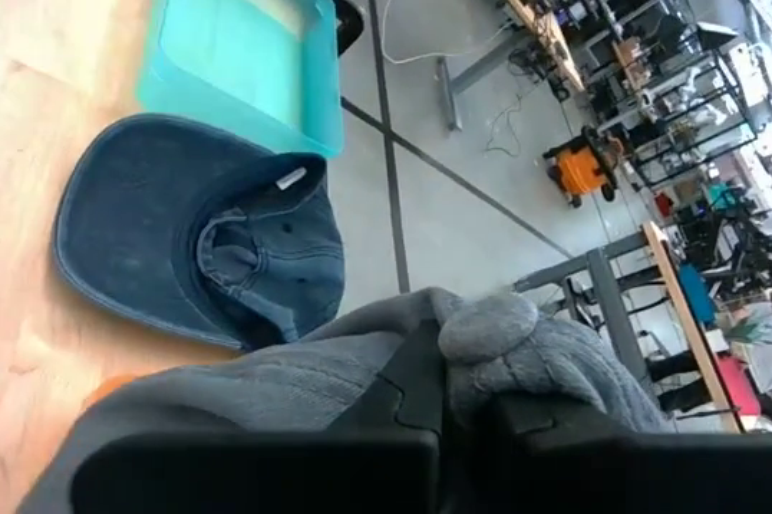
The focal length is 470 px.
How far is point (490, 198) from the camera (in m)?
3.009
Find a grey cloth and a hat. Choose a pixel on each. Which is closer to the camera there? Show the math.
Grey cloth: at (518, 335), depth ~ 7.9 cm
Hat: at (200, 240), depth ~ 36.9 cm
Depths: 7.9 < 36.9
Answer: grey cloth
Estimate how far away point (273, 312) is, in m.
0.365
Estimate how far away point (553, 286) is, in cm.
288.2
